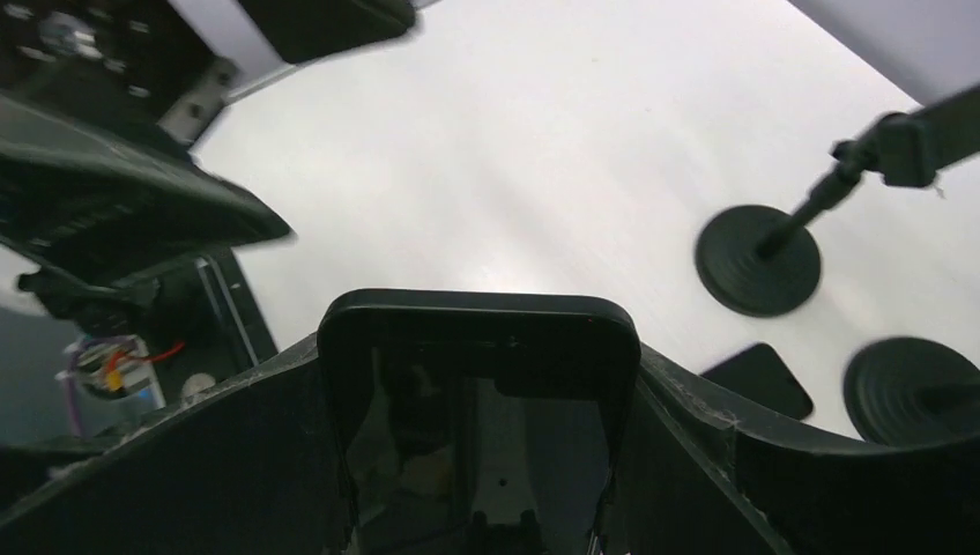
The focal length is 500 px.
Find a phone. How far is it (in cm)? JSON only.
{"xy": [477, 380], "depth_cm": 10.7}
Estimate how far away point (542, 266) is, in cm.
48.4
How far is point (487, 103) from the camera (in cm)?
56.4
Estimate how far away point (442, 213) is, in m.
0.515
